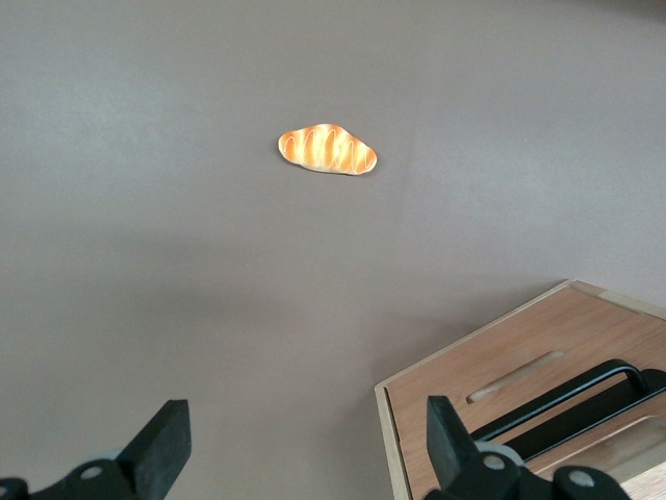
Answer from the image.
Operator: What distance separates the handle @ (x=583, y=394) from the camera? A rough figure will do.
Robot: Approximately 36cm.
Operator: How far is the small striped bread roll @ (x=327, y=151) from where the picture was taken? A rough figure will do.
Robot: Somewhere near 53cm.
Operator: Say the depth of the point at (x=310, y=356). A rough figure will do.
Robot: Around 61cm.
